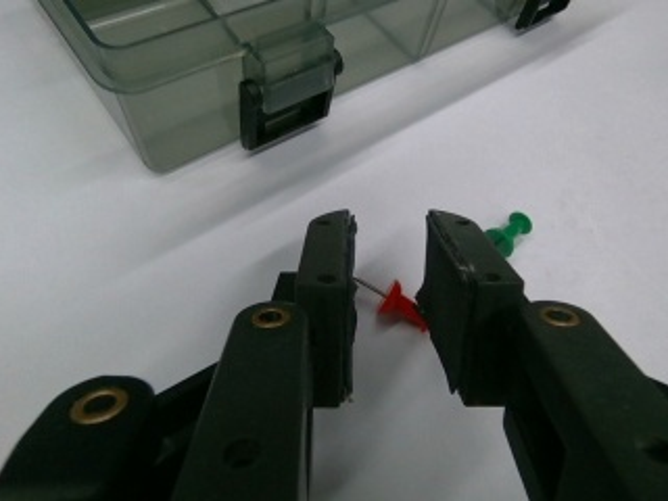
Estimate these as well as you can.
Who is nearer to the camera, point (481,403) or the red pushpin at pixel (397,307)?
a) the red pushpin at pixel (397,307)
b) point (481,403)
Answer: b) point (481,403)
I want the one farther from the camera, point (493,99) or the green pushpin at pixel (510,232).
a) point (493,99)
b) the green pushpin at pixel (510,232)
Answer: a) point (493,99)
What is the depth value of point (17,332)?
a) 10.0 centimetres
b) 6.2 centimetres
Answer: a) 10.0 centimetres
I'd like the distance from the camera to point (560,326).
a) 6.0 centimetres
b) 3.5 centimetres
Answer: a) 6.0 centimetres
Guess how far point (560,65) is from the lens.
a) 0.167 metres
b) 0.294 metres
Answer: a) 0.167 metres
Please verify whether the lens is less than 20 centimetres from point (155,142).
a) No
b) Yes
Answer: b) Yes
